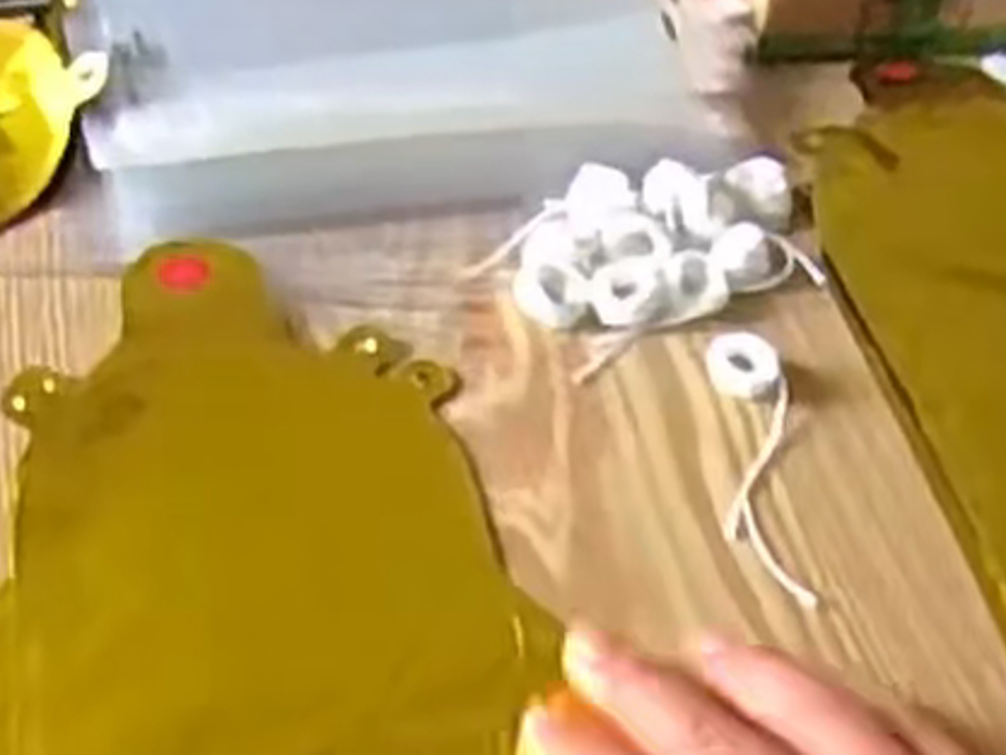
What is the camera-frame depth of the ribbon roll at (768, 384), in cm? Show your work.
Edge pixels: (759, 334), (796, 602)
Actual size parallel to the image plane ≈ 7.4 cm
Apparent size = √((796 − 759)² + (602 − 334)²) = 271 px
Focal length ≈ 1720 px
Distance = focal length × actual size ÷ apparent size = 1720 × 7.4 ÷ 271 = 47.0 cm
